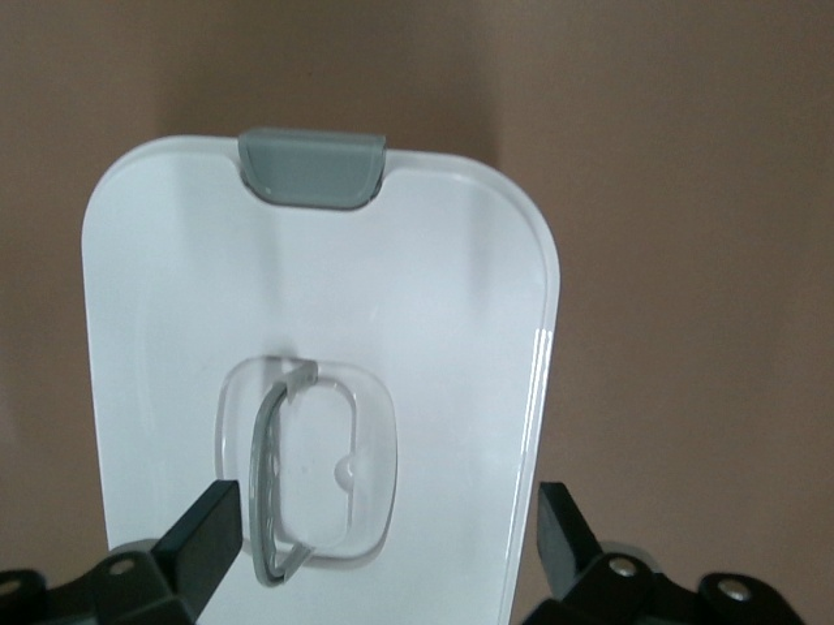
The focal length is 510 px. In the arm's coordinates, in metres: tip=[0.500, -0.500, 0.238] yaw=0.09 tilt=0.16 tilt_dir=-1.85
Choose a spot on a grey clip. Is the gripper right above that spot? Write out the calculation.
Grey clip: at (314, 168)
Spot straight below the gripper: (411, 398)
Error right in the image ≈ -0.039 m
Error up in the image ≈ 0.112 m
Image right, in the arm's axes = (cos(yaw), sin(yaw)) = (cos(0.09), sin(0.09)) = (0.996, 0.090)
Image up, in the arm's axes = (-sin(yaw), cos(yaw)) = (-0.090, 0.996)
Move = error right × image right + error up × image up = -0.039 × (0.996, 0.090) + 0.112 × (-0.090, 0.996) = (-0.049, 0.108) m
Goal = tip + move = (0.500, -0.500) + (-0.049, 0.108) = (0.451, -0.392) m
Length of the move = √((-0.049)² + 0.108²) = 0.119 m
Lined up (within 0.02 m)? 0.119 ≥ 0.02, so no
